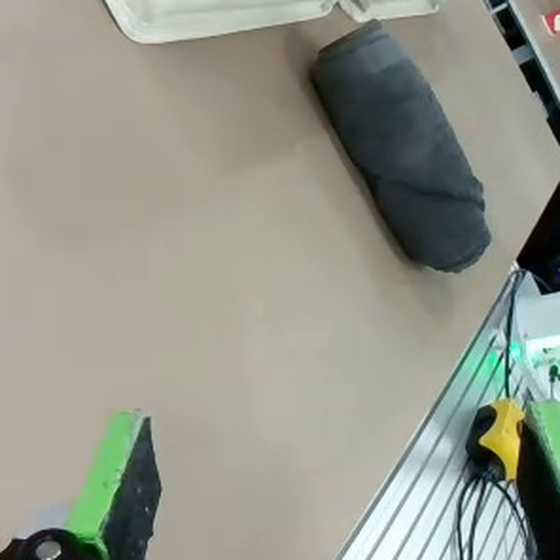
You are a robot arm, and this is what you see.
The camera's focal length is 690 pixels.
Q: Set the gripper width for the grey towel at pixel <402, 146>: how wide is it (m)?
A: 0.083 metres
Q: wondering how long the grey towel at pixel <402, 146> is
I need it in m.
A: 0.204 metres
